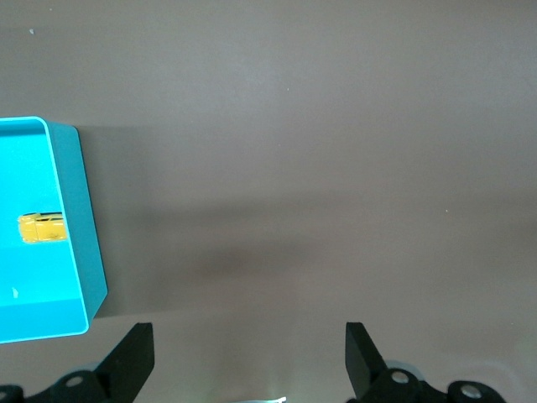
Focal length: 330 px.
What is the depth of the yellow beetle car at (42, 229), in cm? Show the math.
Actual size ≈ 4.5 cm
Endpoints: (41, 213), (43, 241)
Size in pixels = √((43 − 41)² + (241 − 213)²) = 28 px
Depth = focal length × actual size / size in pixels = 330 × 4.5 / 28 = 53.0 cm
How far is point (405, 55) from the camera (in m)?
0.541
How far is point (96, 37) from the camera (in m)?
0.489
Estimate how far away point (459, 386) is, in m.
0.098
